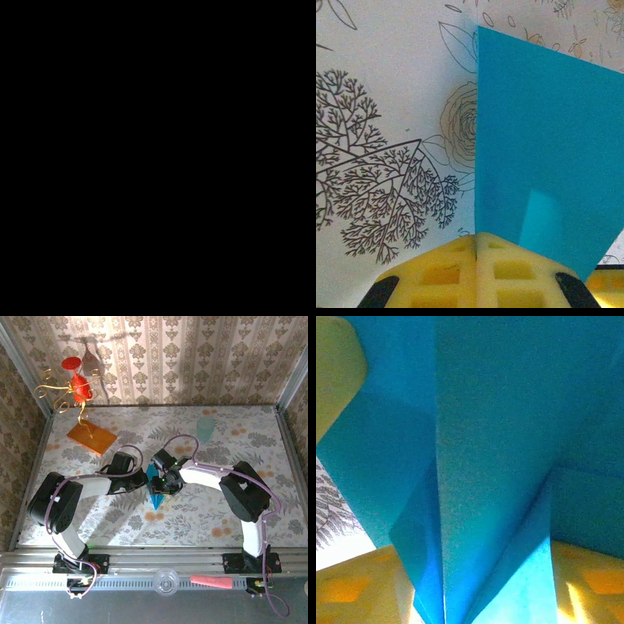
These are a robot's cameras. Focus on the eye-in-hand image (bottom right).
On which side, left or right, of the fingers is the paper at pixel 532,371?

Right

